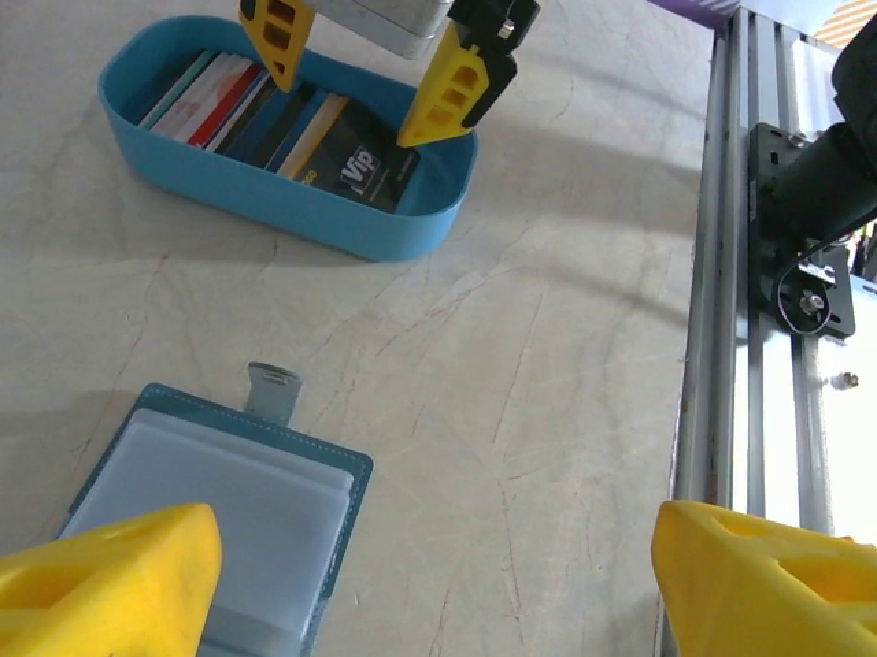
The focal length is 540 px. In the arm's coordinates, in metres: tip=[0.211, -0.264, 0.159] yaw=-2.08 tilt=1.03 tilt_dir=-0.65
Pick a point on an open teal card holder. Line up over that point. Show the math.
Open teal card holder: at (221, 500)
Going straight down, the gripper lands at: (356, 609)
Gap right in the picture ≈ -0.056 m
Gap up in the picture ≈ 0.037 m
Picture right, in the arm's axes = (cos(yaw), sin(yaw)) = (cos(-2.08), sin(-2.08)) = (-0.487, -0.873)
Picture up, in the arm's axes = (-sin(yaw), cos(yaw)) = (0.873, -0.487)
Move = gap right · picture right + gap up · picture up = -0.056 · (-0.487, -0.873) + 0.037 · (0.873, -0.487) = (0.060, 0.031) m
Target = tip + move = (0.211, -0.264) + (0.060, 0.031) = (0.271, -0.233) m
Length of the move = √(0.060² + 0.031²) = 0.068 m
Lined up to begin with (within 0.02 m)? 0.068 ≥ 0.02, so no
